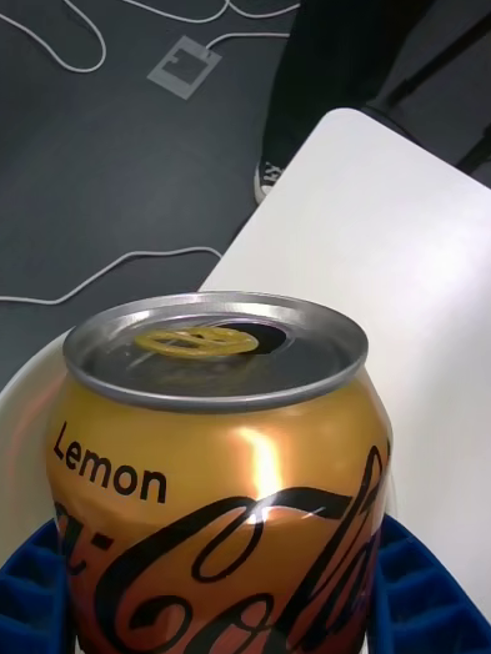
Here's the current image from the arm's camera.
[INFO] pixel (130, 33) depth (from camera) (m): 1.74
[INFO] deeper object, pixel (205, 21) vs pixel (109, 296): pixel (205, 21)
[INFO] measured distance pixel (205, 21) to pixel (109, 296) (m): 1.14
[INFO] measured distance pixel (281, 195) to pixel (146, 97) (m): 1.25
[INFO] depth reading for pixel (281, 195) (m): 0.60
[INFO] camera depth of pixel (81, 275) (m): 1.36
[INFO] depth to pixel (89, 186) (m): 1.47
